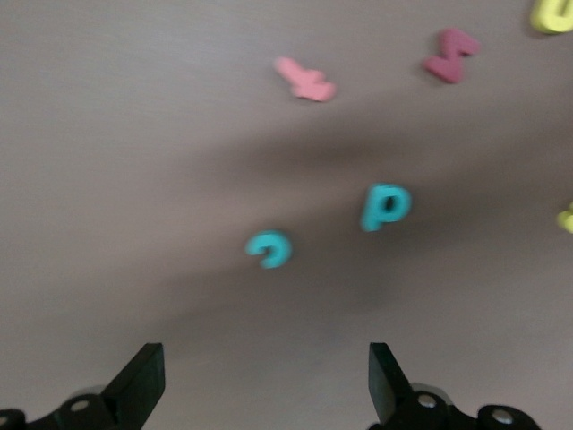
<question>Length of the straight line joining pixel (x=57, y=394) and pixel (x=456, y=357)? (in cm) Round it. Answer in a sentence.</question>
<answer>The direct distance between pixel (x=57, y=394) and pixel (x=456, y=357) works out to 32 cm.</answer>
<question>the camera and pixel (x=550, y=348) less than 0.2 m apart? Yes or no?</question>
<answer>No</answer>
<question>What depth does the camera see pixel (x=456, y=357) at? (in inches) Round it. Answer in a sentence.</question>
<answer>Pixel (x=456, y=357) is at a depth of 11 in.</answer>
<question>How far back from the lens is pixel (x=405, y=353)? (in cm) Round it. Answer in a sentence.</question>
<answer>Pixel (x=405, y=353) appears at a camera distance of 27 cm.</answer>
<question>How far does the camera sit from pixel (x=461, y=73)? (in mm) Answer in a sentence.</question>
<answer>The distance between the lens and pixel (x=461, y=73) is 201 mm.</answer>
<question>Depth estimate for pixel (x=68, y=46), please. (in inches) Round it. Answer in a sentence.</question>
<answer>The range from the camera to pixel (x=68, y=46) is 8 in.</answer>
